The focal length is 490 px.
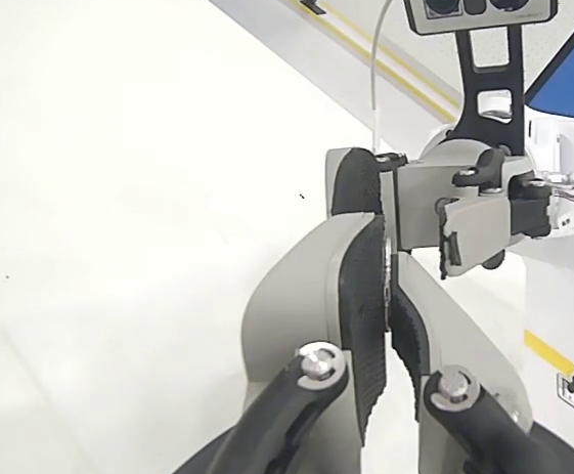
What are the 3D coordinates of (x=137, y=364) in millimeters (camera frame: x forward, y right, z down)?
(293, -83, 72)

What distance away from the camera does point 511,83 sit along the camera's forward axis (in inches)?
9.89

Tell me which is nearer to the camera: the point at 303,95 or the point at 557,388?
the point at 303,95

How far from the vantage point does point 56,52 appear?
18.02 inches

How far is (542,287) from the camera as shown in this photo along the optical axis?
2202 mm

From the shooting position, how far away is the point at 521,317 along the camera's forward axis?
1.749ft

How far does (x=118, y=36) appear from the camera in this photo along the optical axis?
52.2 cm

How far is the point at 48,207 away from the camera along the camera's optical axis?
34.5 centimetres

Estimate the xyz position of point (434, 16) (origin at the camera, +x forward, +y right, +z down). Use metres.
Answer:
(0.220, 0.067, -0.102)

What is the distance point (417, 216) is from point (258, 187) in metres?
0.27

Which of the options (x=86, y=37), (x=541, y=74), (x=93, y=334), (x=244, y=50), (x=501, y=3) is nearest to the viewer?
(x=501, y=3)

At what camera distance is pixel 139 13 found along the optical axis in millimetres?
571

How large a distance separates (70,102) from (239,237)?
0.17m

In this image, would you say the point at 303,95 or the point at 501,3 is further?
the point at 303,95

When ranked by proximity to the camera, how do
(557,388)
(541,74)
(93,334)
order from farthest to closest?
(541,74), (557,388), (93,334)

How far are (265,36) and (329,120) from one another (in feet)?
6.69

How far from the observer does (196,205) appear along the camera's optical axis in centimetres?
41.0

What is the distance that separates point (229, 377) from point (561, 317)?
2226 millimetres

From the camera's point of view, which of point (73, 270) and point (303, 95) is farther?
point (303, 95)

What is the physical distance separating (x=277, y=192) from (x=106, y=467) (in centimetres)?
28.3

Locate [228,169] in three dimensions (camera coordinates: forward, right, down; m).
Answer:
(0.461, -0.050, -0.060)

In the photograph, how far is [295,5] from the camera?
3.02m

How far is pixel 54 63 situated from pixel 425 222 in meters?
0.37
